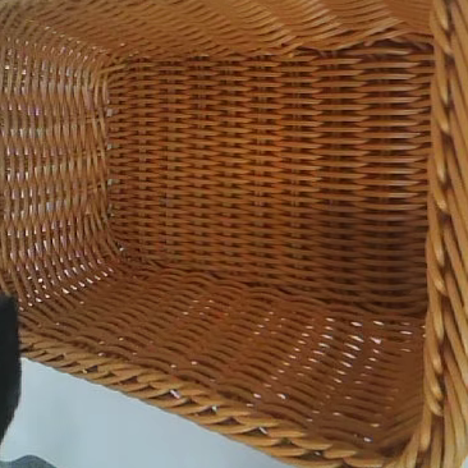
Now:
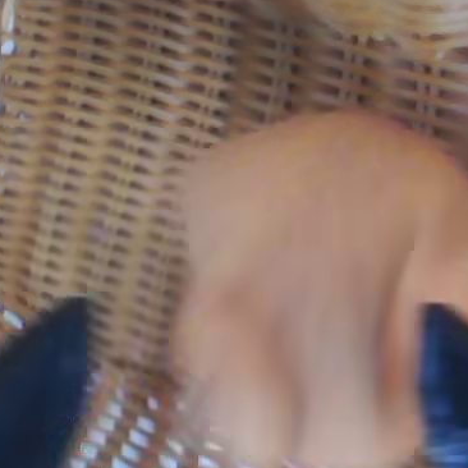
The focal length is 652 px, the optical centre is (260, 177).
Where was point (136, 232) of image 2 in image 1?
[183, 194]
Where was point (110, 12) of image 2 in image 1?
[149, 79]
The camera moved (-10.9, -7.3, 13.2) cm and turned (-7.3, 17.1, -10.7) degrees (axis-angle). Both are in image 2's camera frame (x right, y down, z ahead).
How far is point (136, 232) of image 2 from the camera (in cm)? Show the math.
Same point in image 1: (183, 194)
Lens distortion: small
Without the rotation = (183, 194) rotated by (7.3, -17.1, 10.7) degrees = (-22, 73)
Parallax in y = 73 − 232 = -159 px
Pixels from centre = 73 − 177 = -104 px
Depth = (focal length × move down − pixels from centre × move ahead) ÷ parallax = (652 × (-7.3) − (-104) × 13.2) ÷ (-159) = (-4759.6 − (-1372.8)) ÷ (-159) = -3386.8 ÷ (-159) = 21.3 cm
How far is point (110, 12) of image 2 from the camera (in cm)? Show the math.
Same point in image 1: (149, 79)
Lens distortion: small
Without the rotation = (149, 79) rotated by (7.3, -17.1, 10.7) degrees = (-43, -64)
Parallax in x = -43 − 110 = -153 px
Pixels from centre = -43 − 260 = -303 px
Depth = (focal length × move right − pixels from centre × move ahead) ÷ parallax = (652 × (-10.9) − (-303) × 13.2) ÷ (-153) = (-7106.8 − (-3999.6)) ÷ (-153) = -3107.2 ÷ (-153) = 20.3 cm
